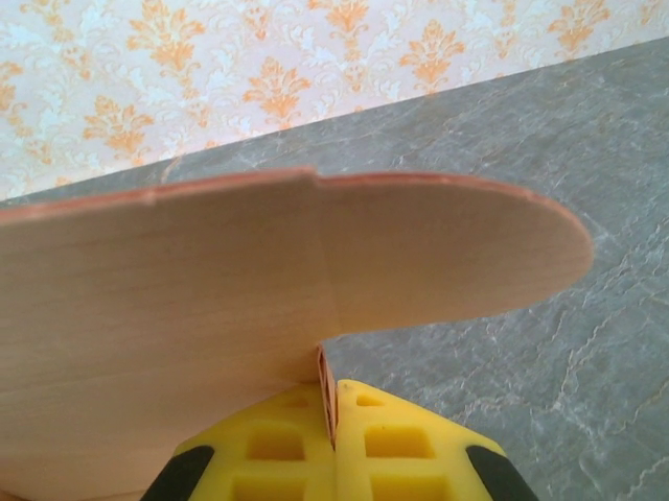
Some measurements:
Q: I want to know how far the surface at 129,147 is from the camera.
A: 369 mm
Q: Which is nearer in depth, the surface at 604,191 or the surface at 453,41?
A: the surface at 604,191
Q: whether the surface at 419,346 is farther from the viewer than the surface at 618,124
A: nope
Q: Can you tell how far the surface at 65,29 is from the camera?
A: 296 mm
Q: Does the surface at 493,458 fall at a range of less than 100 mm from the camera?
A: yep
